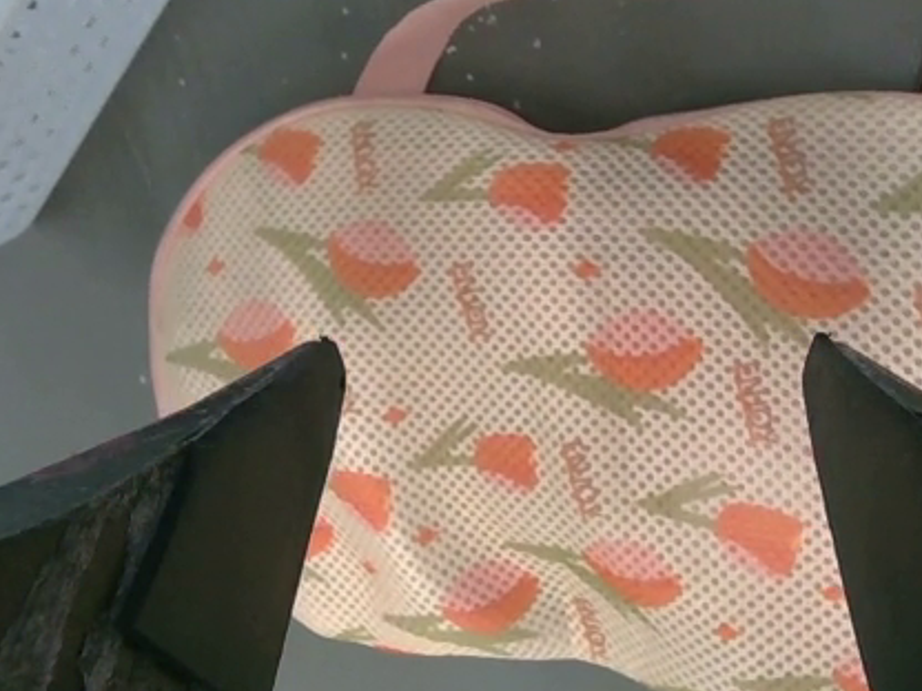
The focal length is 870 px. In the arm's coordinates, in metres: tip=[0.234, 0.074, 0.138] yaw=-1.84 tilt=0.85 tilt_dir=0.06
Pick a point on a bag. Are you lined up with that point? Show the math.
Bag: at (661, 366)
Spot straight below the gripper: (680, 297)
Gap right in the picture ≈ -0.005 m
Gap up in the picture ≈ -0.018 m
Picture right, in the arm's axes = (cos(yaw), sin(yaw)) = (cos(-1.84), sin(-1.84)) = (-0.266, -0.964)
Picture up, in the arm's axes = (-sin(yaw), cos(yaw)) = (0.964, -0.266)
Move = gap right · picture right + gap up · picture up = -0.005 · (-0.266, -0.964) + (-0.018) · (0.964, -0.266) = (-0.016, 0.010) m
Goal = tip + move = (0.234, 0.074) + (-0.016, 0.010) = (0.218, 0.084) m
Length of the move = √((-0.016)² + 0.010²) = 0.019 m
Lined up (within 0.02 m)? 0.019 < 0.02, so yes
